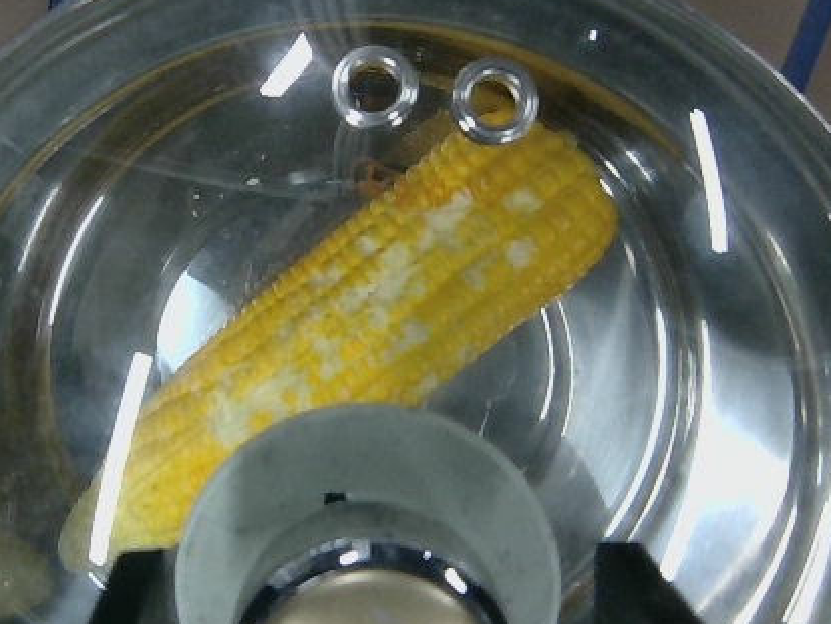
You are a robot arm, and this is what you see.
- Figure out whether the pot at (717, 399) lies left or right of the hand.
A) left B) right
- B) right
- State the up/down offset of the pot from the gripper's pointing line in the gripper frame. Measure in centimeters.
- up 0.7 centimeters
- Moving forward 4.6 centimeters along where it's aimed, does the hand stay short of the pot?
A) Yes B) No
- A) Yes
